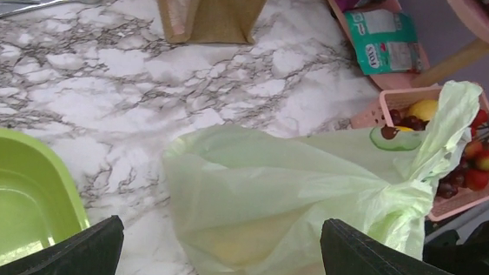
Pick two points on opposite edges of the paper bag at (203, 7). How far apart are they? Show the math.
Physical size ~ 14.7 cm
Edges: (159, 7), (262, 7)
Apparent size = 262 - 159 = 103 px
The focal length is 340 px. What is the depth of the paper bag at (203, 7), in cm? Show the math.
Distance = focal length * physical size / apparent size = 340 * 14.7 / 103 = 48.5 cm
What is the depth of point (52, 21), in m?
0.414
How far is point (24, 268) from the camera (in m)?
0.089
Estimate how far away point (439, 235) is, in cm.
60.4
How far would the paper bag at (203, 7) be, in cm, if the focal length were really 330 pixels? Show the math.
Distance = focal length * physical size / apparent size = 330 * 14.7 / 103 = 47.1 cm
